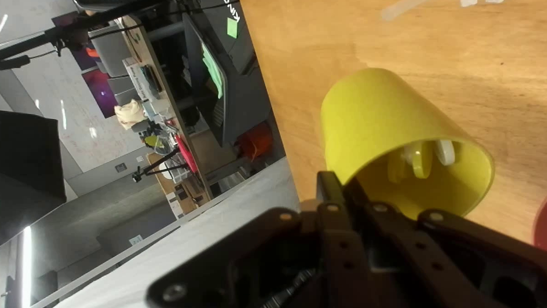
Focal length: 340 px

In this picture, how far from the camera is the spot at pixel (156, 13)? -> Measured from the camera, the spot at pixel (156, 13) is 7.7 feet away.
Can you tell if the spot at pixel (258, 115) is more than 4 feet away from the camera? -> Yes.
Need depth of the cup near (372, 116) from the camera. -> The cup near (372, 116) lies at roughly 0.5 feet from the camera.
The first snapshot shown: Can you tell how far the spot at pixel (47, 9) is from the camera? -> The spot at pixel (47, 9) is at a depth of 15.6 feet.
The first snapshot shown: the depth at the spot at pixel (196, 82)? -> The z-distance from the camera to the spot at pixel (196, 82) is 8.7 feet.
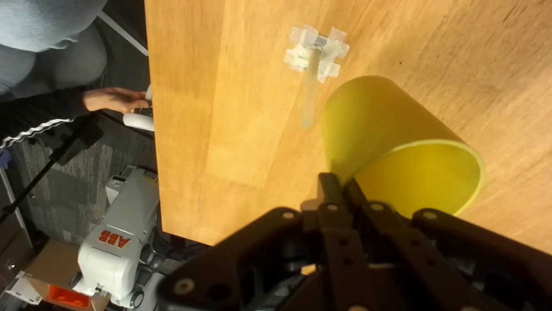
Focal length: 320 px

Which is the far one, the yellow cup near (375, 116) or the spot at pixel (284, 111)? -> For the yellow cup near (375, 116) versus the spot at pixel (284, 111), the deeper object is the spot at pixel (284, 111).
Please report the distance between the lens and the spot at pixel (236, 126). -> The spot at pixel (236, 126) has a depth from the camera of 1.1 feet.
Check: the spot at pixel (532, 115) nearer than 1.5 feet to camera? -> Yes.
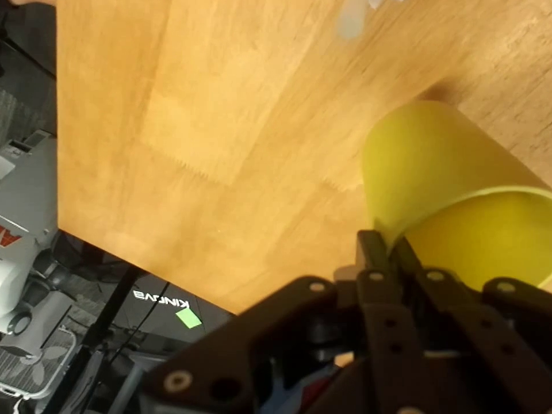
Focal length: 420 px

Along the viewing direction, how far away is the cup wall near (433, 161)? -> The distance from the camera to the cup wall near (433, 161) is 0.5 feet.
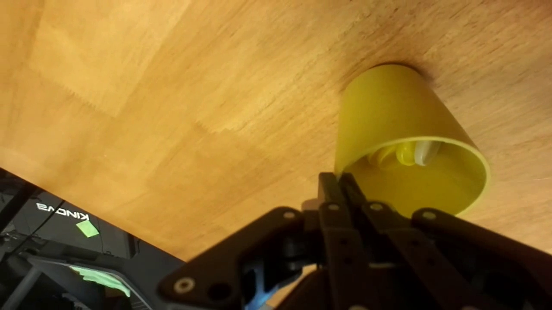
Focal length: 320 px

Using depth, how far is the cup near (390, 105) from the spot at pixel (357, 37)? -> From the cup near (390, 105) to the spot at pixel (357, 37) it is 0.2 feet.
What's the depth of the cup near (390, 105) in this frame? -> The camera sees the cup near (390, 105) at a depth of 0.5 feet.
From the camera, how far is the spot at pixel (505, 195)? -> The z-distance from the camera to the spot at pixel (505, 195) is 0.9 feet.
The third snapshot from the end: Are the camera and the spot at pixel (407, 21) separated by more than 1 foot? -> No.
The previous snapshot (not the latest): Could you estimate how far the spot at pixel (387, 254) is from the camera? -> Measured from the camera, the spot at pixel (387, 254) is 0.5 feet away.
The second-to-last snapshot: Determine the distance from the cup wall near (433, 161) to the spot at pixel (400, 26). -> The cup wall near (433, 161) and the spot at pixel (400, 26) sit about 0.3 feet from each other.
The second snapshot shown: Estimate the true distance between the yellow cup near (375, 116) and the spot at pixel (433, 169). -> Measured point to point, the yellow cup near (375, 116) and the spot at pixel (433, 169) are 0.2 feet apart.
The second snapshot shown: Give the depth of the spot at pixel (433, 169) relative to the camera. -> The scene depth at the spot at pixel (433, 169) is 0.6 feet.
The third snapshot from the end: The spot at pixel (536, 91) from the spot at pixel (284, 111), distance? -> The spot at pixel (536, 91) and the spot at pixel (284, 111) sit about 0.7 feet from each other.
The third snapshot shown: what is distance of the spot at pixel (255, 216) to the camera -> The spot at pixel (255, 216) appears at a camera distance of 1.2 feet.
